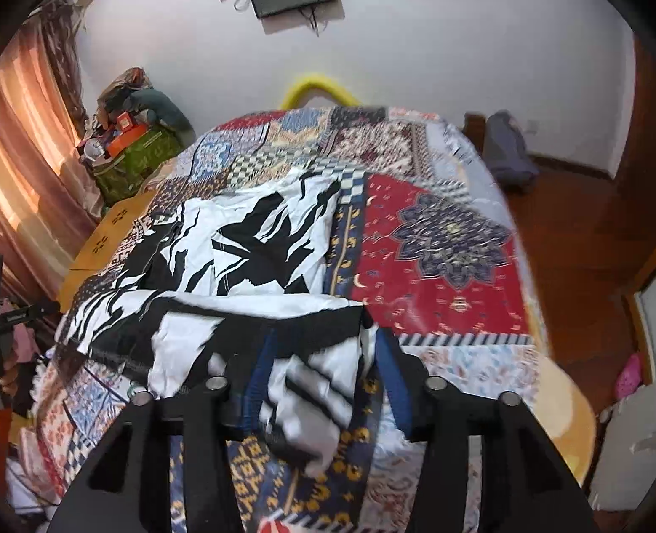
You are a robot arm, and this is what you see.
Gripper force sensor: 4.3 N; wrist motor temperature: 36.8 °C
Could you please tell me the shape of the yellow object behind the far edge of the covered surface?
A curved arch

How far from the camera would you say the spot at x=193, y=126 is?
55.2 inches

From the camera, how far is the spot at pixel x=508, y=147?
37.3 inches

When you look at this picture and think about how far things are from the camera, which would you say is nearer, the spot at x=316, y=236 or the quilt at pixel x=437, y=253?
the quilt at pixel x=437, y=253

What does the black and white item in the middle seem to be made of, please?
Fabric

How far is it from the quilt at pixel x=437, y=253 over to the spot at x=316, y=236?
4.6 inches

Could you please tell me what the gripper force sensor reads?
The gripper force sensor reads 4.3 N.

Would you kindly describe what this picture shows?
Black gripper jaws are in front of a crumpled black and white cloth lying on a colorful patchwork-patterned cover in a room with a white wall and a curtain.

